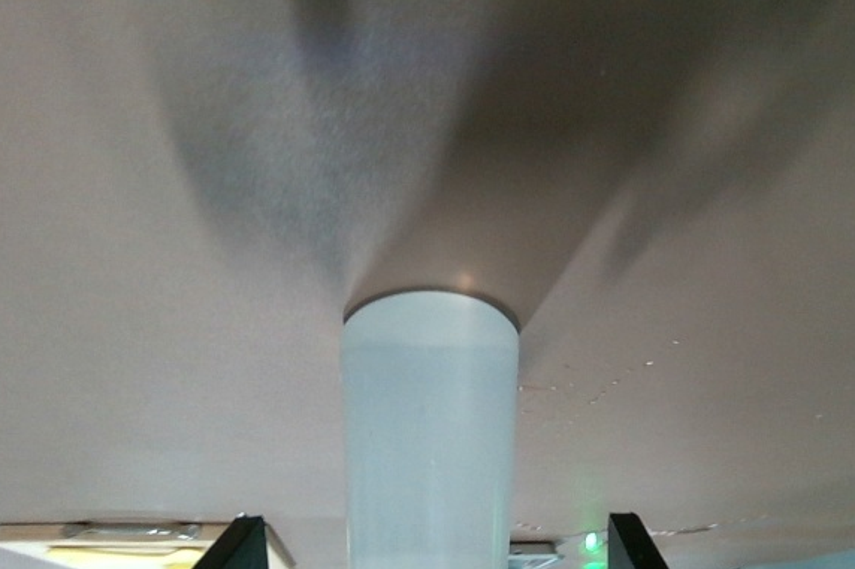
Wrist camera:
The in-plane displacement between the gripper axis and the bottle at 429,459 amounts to 0.5 cm to the left and 0.8 cm up.
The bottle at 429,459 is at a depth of 19.0 cm.
